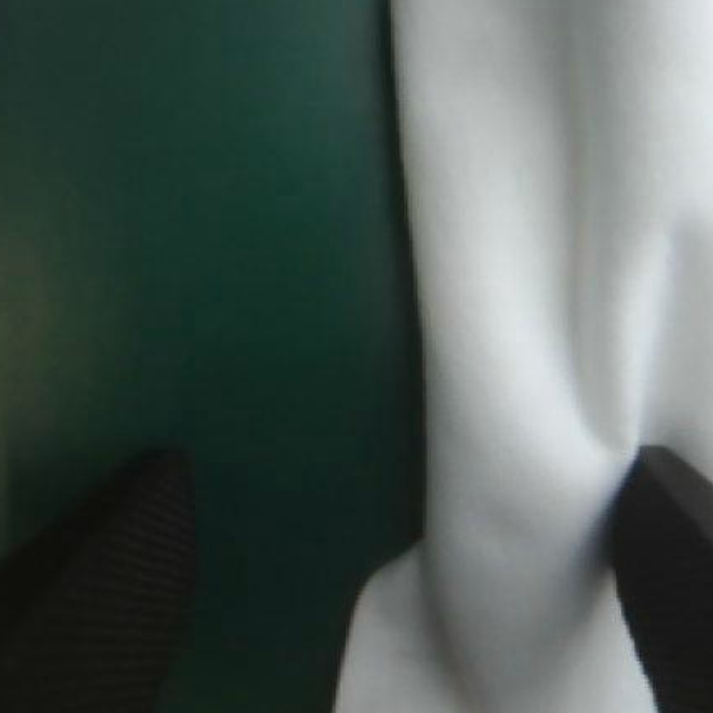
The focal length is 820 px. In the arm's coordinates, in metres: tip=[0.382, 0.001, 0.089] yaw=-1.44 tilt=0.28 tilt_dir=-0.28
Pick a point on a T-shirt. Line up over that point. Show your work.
T-shirt: at (627, 229)
Where the gripper would land: (408, 488)
Error right in the picture ≈ 0.031 m
Error up in the picture ≈ 0.039 m
Picture right, in the arm's axes = (cos(yaw), sin(yaw)) = (cos(-1.44), sin(-1.44)) = (0.130, -0.991)
Picture up, in the arm's axes = (-sin(yaw), cos(yaw)) = (0.991, 0.130)
Move = error right × picture right + error up × picture up = 0.031 × (0.130, -0.991) + 0.039 × (0.991, 0.130) = (0.043, -0.026) m
New position = tip + move = (0.382, 0.001) + (0.043, -0.026) = (0.425, -0.025) m
Distance to move = √(0.043² + (-0.026)²) = 0.050 m
Already lined up (within 0.02 m)? 0.050 ≥ 0.02, so no
